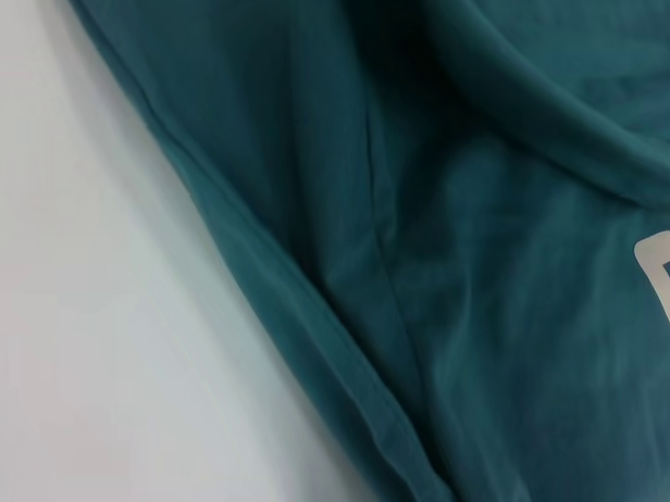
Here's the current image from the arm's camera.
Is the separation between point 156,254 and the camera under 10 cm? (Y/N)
N
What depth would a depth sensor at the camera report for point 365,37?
About 24.5 cm.
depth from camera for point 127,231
About 19.7 cm.
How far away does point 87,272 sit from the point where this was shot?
That's 18.9 cm.
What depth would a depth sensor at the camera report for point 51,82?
The depth is 19.5 cm.
